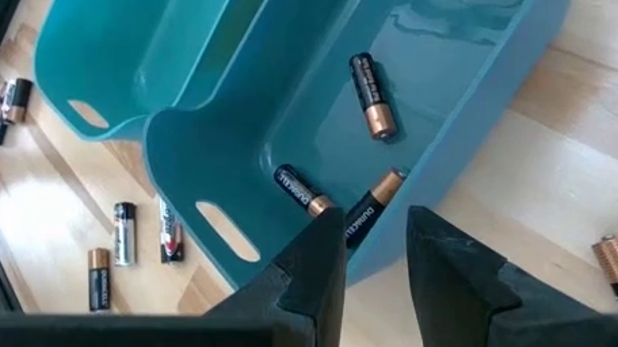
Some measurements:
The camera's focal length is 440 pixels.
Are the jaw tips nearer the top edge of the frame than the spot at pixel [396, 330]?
Yes.
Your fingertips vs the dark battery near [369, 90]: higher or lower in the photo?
Lower.
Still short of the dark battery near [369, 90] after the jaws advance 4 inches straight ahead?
Yes.
